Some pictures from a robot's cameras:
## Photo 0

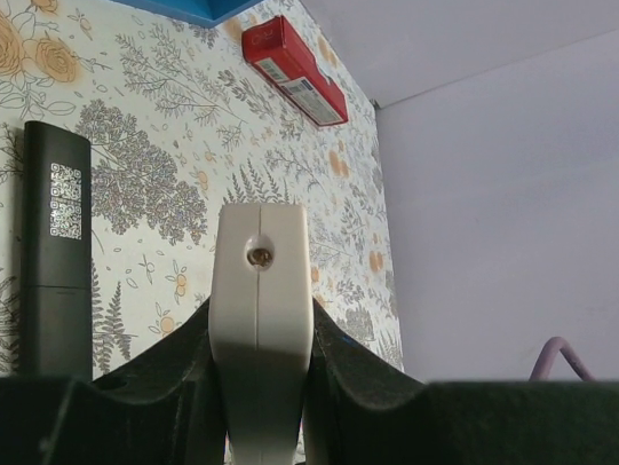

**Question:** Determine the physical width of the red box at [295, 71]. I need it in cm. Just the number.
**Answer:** 5.6

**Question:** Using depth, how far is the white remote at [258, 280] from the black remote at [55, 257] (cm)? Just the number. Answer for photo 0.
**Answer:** 18.0

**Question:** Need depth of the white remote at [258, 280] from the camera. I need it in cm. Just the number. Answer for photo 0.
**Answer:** 9.0

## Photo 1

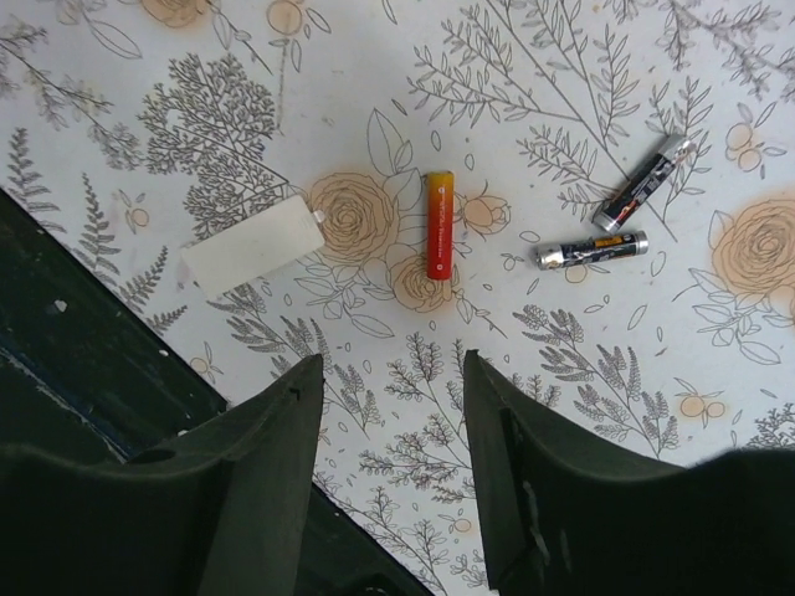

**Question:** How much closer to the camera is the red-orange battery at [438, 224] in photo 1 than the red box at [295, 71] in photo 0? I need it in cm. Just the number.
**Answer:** 31.0

